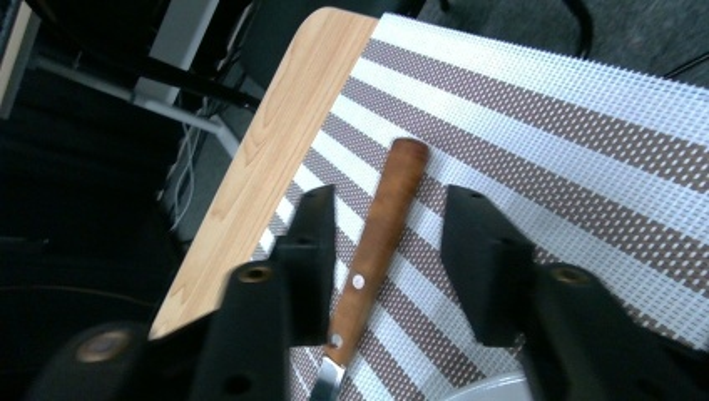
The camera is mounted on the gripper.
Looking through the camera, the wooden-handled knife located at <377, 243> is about 6 inches away.
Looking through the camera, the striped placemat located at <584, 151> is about 4 inches away.
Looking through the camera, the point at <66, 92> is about 60 inches away.
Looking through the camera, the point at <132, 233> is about 61 inches away.
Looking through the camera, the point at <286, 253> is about 3 inches away.
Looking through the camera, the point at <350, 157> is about 7 inches away.
